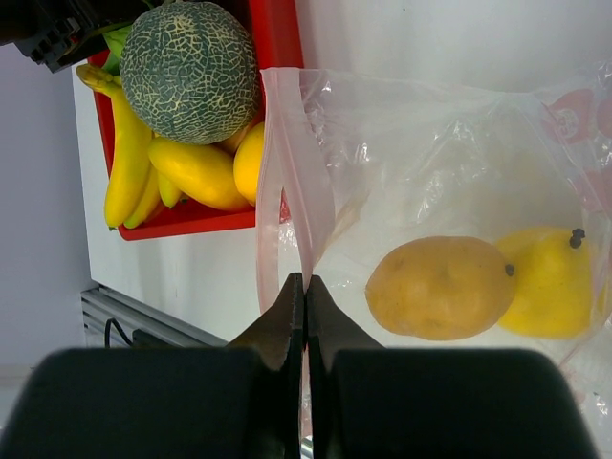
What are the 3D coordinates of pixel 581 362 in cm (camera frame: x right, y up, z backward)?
(19.9, -9.4, -27.0)

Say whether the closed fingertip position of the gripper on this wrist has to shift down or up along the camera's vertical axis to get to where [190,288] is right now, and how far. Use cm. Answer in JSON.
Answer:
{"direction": "down", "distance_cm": 5.9}

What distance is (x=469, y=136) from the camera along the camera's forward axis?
304 mm

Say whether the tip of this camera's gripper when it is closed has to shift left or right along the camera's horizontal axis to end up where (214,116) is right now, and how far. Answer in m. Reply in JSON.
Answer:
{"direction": "left", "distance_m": 0.074}

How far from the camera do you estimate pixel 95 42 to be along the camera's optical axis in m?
0.375

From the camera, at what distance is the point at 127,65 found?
0.951ft

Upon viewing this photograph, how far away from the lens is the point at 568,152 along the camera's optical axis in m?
0.265

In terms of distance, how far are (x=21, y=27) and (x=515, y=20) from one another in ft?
1.268

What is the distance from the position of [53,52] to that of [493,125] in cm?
38.6

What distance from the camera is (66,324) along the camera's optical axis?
0.751m

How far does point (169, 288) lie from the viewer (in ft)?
1.874

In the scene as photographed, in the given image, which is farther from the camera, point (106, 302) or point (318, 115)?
point (106, 302)

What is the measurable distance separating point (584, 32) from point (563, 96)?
0.039 metres

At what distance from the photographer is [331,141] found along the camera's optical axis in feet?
1.150

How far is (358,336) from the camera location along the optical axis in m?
0.086

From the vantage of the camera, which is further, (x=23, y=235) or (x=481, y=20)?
(x=23, y=235)

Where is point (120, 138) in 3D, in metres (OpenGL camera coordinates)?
(-0.201, 0.101, -0.394)

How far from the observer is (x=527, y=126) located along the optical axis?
10.94 inches

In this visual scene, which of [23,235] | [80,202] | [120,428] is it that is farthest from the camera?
[80,202]

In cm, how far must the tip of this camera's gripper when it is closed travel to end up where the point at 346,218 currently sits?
22.6

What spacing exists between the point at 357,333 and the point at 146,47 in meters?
0.283

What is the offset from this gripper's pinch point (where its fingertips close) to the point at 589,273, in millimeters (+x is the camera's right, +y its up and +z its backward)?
(188, -7, -97)

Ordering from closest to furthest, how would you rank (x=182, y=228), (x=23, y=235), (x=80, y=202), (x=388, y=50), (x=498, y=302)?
(x=498, y=302) < (x=388, y=50) < (x=182, y=228) < (x=23, y=235) < (x=80, y=202)

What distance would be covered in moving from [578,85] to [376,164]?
16.1cm

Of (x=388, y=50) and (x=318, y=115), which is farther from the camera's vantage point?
(x=318, y=115)

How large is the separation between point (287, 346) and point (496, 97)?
279 mm

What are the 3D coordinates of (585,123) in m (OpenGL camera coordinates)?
(0.188, 0.075, -0.252)
